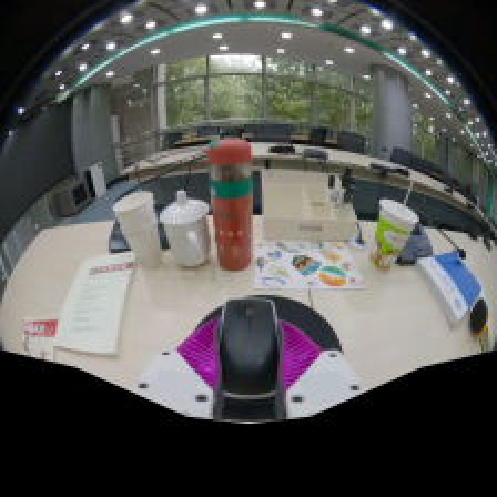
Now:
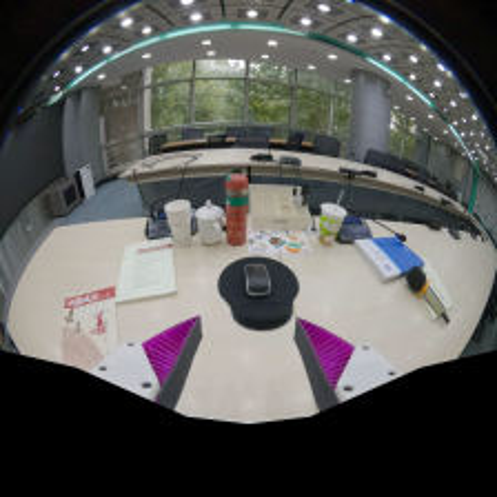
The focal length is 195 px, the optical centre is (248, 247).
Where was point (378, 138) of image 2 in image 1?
[402, 136]
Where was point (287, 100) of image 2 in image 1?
[307, 100]
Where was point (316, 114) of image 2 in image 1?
[336, 114]
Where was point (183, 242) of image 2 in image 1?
[146, 262]
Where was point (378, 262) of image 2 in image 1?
[448, 296]
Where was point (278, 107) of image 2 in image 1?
[298, 107]
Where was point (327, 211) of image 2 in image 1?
[392, 213]
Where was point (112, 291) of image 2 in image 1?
[54, 327]
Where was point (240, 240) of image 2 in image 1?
[240, 261]
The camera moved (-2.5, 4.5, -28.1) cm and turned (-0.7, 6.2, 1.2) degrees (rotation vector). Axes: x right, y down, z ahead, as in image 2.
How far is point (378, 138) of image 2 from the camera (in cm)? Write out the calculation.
Same point in image 1: (402, 136)
Lens distortion: too large to triangulate
Estimated depth ≈ 287.0 cm
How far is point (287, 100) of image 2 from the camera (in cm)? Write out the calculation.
Same point in image 1: (307, 100)
Lens distortion: too large to triangulate
Estimated depth ≈ 396.4 cm
